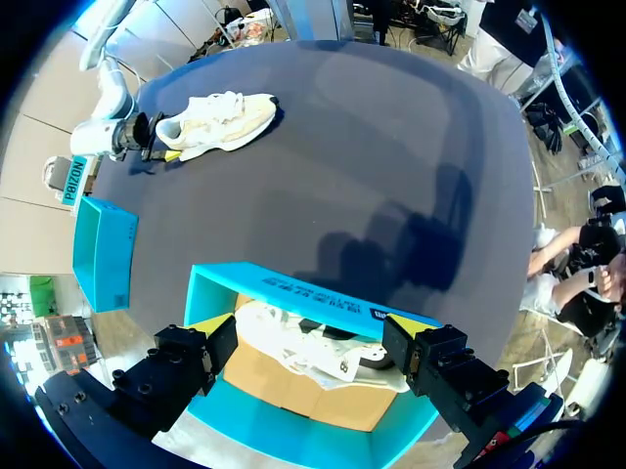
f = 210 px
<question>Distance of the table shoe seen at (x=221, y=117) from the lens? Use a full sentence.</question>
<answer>From the lens, the table shoe seen at (x=221, y=117) is about 32.7 centimetres away.</answer>
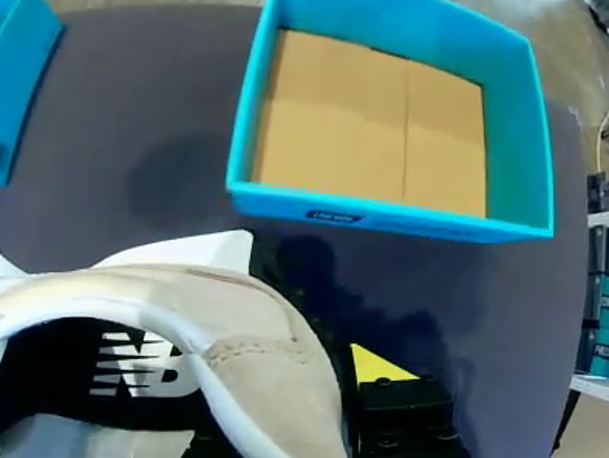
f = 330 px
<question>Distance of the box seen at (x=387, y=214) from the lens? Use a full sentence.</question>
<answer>From the lens, the box seen at (x=387, y=214) is about 29.4 centimetres away.</answer>
